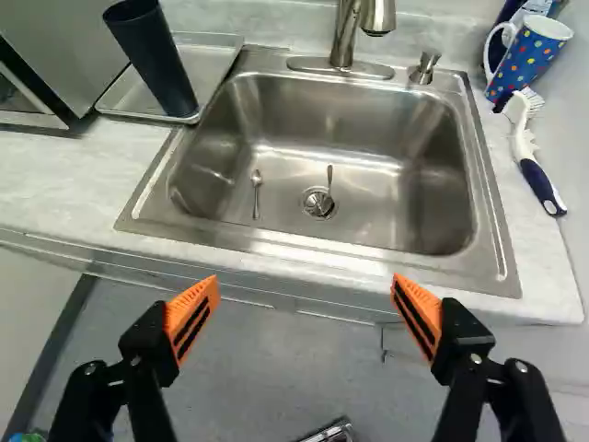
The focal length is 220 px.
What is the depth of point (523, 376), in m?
0.094
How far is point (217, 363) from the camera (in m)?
1.020
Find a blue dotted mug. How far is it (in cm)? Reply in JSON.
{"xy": [527, 57], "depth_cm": 39.2}
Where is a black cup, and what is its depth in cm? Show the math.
Position in the image: (155, 57)
Endpoints: (135, 68), (178, 51)
Apparent size = sqrt((178 - 135)^2 + (68 - 51)^2) = 46 px
Physical size ≈ 7.8 cm
Depth = focal length * physical size / apparent size = 220 * 7.8 / 46 = 37.3 cm
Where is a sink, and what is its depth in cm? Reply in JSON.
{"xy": [376, 211], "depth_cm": 61.8}
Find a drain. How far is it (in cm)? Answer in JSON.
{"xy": [318, 202], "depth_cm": 63.8}
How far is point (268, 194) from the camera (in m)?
0.638
